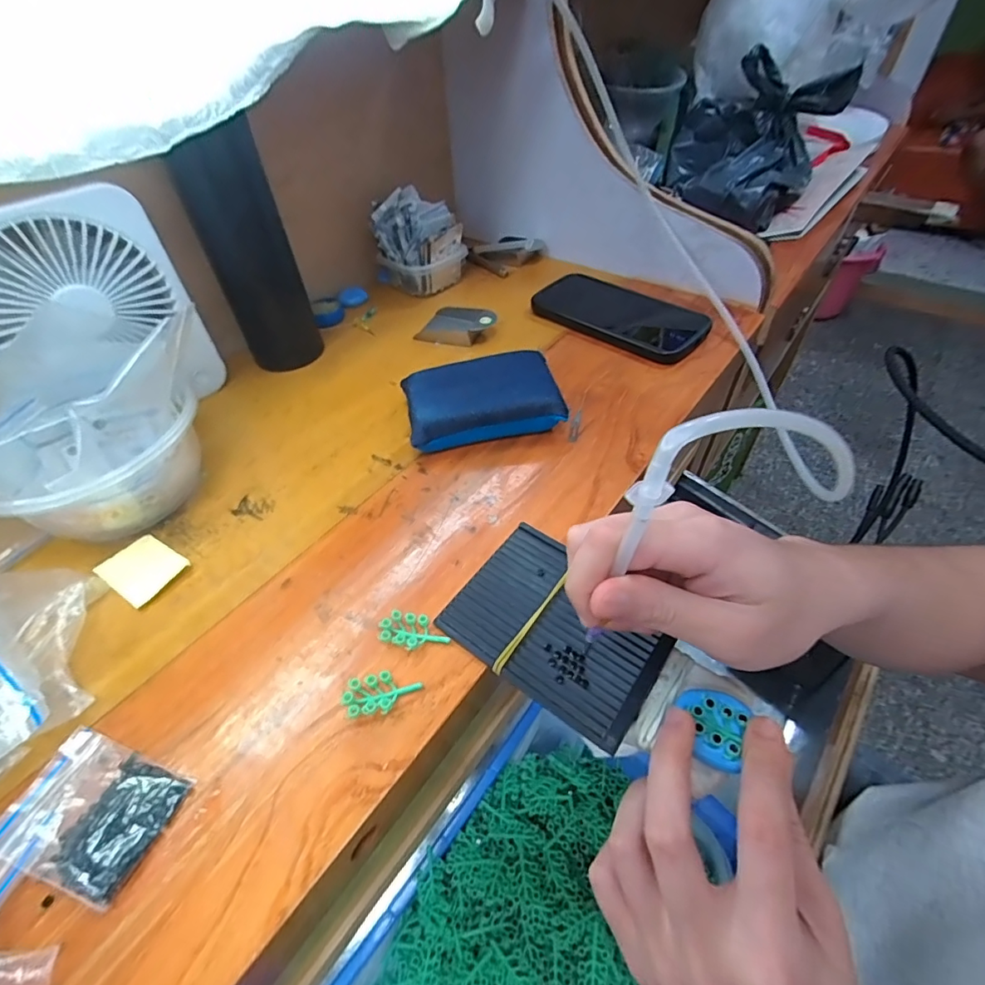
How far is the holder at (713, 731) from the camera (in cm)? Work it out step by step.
Edges: (712, 690), (713, 769)
True size parallel to the image plane ~ 3.6 cm
Apparent size = sqrt((713 - 712)**2 + (769 - 690)**2) = 79 px
Focal length ~ 490 px
Depth = focal length * true size / apparent size = 490 * 3.6 / 79 = 22.3 cm
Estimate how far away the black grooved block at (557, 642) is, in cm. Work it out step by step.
Edges: (478, 571), (648, 696)
True size parallel to the image plane ~ 11.3 cm
Apparent size = sqrt((648 - 478)**2 + (696 - 571)**2) = 211 px
Depth = focal length * true size / apparent size = 490 * 11.3 / 211 = 26.2 cm
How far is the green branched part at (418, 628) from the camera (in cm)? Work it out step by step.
Edges: (378, 628), (451, 640)
True size parallel to the image plane ~ 3.9 cm
Apparent size = sqrt((451 - 378)**2 + (640 - 628)**2) = 74 px
Depth = focal length * true size / apparent size = 490 * 3.9 / 74 = 25.8 cm
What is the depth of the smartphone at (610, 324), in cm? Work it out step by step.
Edges: (537, 291), (699, 344)
True size parallel to the image plane ~ 16.1 cm
Apparent size = sqrt((699 - 537)**2 + (344 - 291)**2) = 170 px
Depth = focal length * true size / apparent size = 490 * 16.1 / 170 = 46.4 cm
